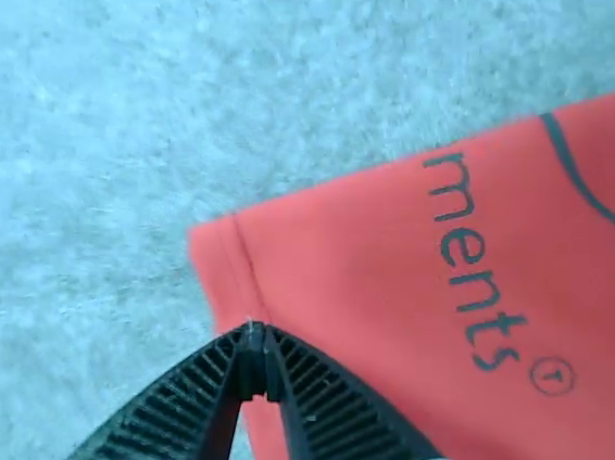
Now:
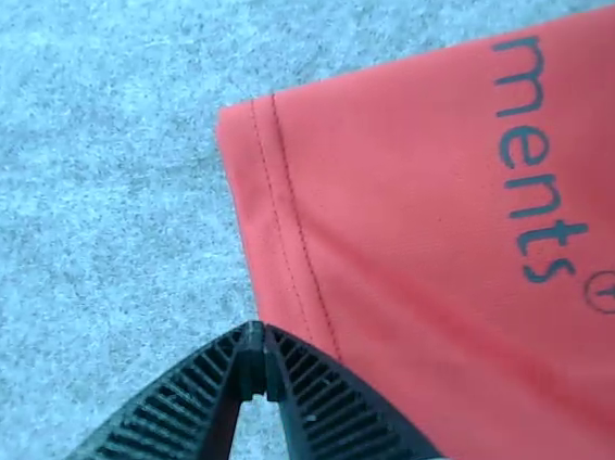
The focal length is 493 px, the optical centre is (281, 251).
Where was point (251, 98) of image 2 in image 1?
[219, 212]
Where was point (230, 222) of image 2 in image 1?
[210, 325]
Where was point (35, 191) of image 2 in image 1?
[32, 305]
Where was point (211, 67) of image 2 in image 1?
[182, 186]
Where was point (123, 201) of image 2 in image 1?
[112, 310]
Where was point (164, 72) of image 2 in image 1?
[141, 192]
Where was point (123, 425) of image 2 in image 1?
on the gripper
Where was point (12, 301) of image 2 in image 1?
[18, 408]
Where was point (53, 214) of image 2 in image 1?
[50, 325]
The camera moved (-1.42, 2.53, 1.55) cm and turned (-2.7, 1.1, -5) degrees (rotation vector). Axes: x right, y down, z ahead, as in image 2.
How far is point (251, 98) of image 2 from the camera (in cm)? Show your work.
Same point in image 1: (219, 212)
Lens distortion: small
Corrected for the turn = (219, 212) rotated by (2.7, -1.1, 5) degrees = (214, 183)
Parallax in y = 183 − 98 = 85 px
Pixels from centre = 183 − 251 = -68 px
Depth = (focal length × move down − pixels from centre × move ahead) / parallax = (493 × 2.53 − (-68) × 1.55) / 85 = (1247.29 − (-105.4)) / 85 = 1352.69 / 85 = 15.9 cm
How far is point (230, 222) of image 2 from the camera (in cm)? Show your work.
Same point in image 1: (210, 325)
Lens distortion: small
Corrected for the turn = (210, 325) rotated by (2.7, -1.1, 5) degrees = (196, 295)
Parallax in y = 295 − 222 = 73 px
Pixels from centre = 295 − 251 = 44 px
Depth = (focal length × move down − pixels from centre × move ahead) / parallax = (493 × 2.53 − 44 × 1.55) / 73 = (1247.29 − 68.2) / 73 = 1179.09 / 73 = 16.2 cm
